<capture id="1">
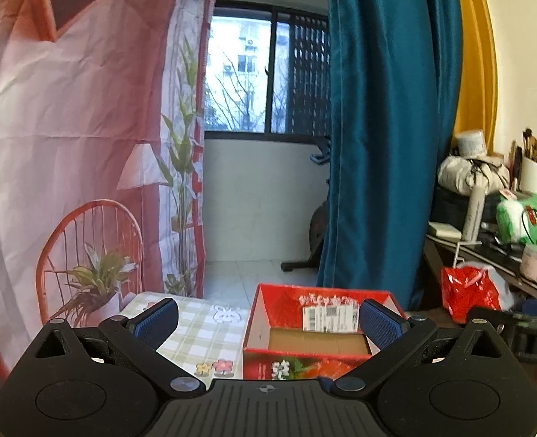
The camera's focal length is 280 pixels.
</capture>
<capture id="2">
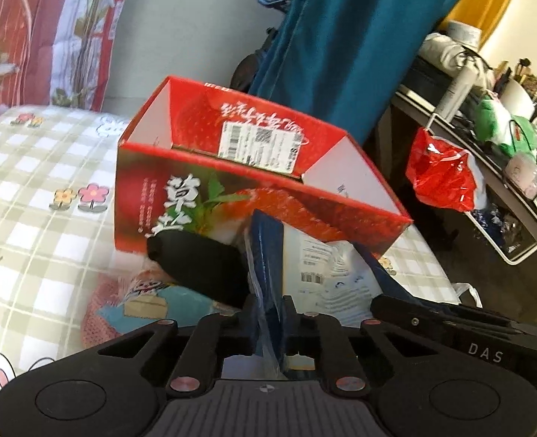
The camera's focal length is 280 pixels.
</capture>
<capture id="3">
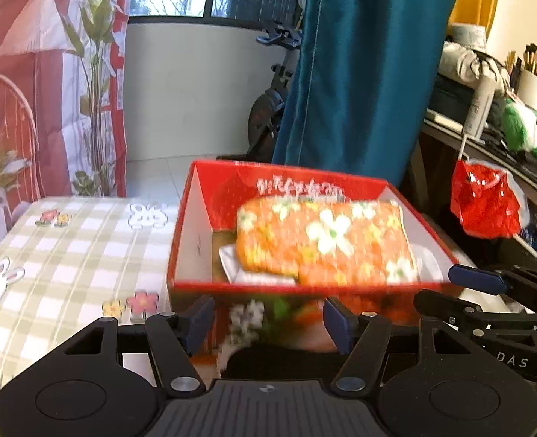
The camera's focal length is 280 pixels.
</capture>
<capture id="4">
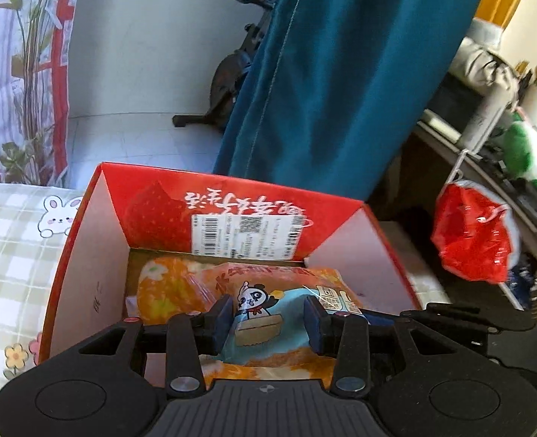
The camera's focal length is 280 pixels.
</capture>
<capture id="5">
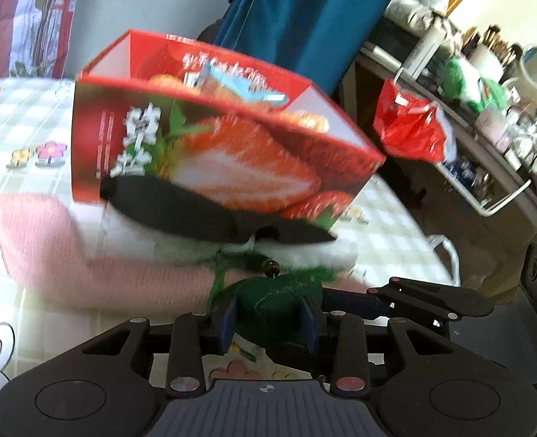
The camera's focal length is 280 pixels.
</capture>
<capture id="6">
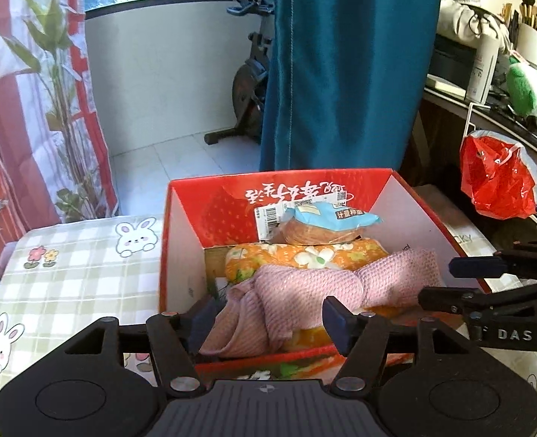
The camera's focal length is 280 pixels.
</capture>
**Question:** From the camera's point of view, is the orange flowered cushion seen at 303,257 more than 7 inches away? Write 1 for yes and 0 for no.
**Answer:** 1

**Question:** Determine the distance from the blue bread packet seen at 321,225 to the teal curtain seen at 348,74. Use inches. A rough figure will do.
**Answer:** Approx. 10 inches

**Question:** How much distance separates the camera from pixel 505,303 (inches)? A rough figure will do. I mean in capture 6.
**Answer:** Approx. 4 inches

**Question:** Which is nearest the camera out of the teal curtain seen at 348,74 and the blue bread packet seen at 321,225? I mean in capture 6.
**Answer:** The blue bread packet

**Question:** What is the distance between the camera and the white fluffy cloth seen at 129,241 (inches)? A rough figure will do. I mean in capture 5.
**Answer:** Approx. 8 inches

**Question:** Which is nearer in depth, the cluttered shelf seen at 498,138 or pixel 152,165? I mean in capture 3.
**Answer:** The cluttered shelf seen at 498,138

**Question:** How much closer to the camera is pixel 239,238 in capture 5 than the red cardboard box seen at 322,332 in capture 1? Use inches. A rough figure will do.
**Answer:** 15 inches

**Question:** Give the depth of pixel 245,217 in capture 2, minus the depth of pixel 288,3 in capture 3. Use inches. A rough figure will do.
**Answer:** -59 inches

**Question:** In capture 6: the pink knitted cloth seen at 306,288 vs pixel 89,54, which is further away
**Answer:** Pixel 89,54

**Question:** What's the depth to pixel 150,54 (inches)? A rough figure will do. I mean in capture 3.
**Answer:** Approx. 59 inches

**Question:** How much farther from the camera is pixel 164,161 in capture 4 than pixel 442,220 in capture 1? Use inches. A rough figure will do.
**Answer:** 24 inches

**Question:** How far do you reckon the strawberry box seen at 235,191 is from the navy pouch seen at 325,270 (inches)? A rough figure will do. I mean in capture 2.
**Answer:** Approx. 4 inches

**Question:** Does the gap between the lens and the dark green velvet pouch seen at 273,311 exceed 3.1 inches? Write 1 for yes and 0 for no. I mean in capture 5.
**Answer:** 1

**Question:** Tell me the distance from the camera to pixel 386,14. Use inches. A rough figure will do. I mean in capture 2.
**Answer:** Approx. 15 inches

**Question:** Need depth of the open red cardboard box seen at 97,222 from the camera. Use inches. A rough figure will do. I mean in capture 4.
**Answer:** Approx. 8 inches

